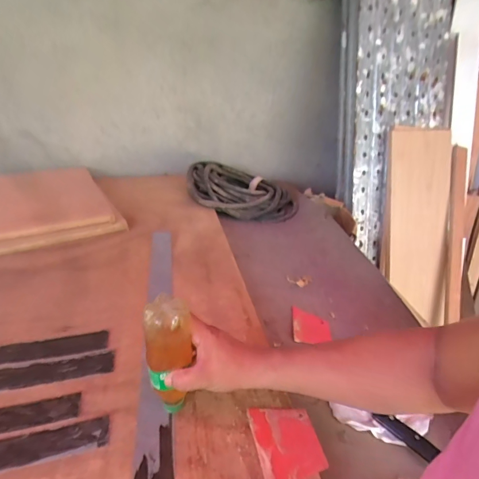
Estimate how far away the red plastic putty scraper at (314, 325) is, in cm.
75.5
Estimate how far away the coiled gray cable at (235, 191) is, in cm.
123.7
